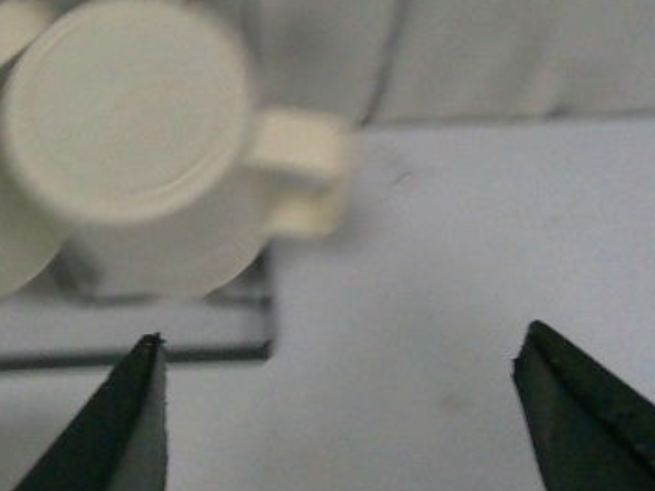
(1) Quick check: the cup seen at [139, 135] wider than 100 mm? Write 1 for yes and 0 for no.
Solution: 0
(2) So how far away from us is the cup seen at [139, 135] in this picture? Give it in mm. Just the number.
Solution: 215
